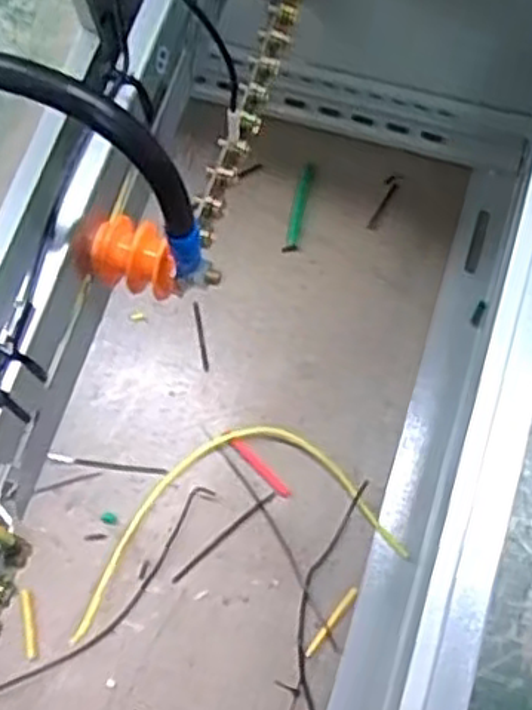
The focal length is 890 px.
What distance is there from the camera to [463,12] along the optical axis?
0.641 m

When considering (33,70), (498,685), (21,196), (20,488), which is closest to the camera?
(33,70)

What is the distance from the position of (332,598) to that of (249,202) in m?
0.323

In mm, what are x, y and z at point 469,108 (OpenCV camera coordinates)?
(165, -199, 728)

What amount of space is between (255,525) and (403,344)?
0.183 m

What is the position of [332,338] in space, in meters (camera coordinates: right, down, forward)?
(0.053, -0.012, 0.701)

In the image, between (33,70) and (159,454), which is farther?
(159,454)

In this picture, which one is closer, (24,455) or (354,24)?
(24,455)

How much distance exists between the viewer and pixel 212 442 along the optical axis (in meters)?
0.668

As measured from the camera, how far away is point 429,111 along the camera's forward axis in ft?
2.442

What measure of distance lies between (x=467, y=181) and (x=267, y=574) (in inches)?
13.98

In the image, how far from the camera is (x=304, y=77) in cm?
75.4

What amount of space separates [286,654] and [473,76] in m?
0.459

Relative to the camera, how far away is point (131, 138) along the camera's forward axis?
1.120 feet

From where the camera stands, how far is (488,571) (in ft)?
2.162

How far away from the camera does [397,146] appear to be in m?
0.748

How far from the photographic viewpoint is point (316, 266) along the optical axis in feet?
2.369

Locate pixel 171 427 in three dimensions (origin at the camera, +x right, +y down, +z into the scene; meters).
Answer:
(-0.071, 0.056, 0.678)

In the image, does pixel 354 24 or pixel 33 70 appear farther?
pixel 354 24

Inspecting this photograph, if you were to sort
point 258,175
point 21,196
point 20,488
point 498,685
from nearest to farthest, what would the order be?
point 20,488
point 498,685
point 21,196
point 258,175

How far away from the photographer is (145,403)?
0.686 meters

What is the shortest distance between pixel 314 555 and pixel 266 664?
8.3 cm

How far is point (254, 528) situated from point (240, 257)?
8.66 inches
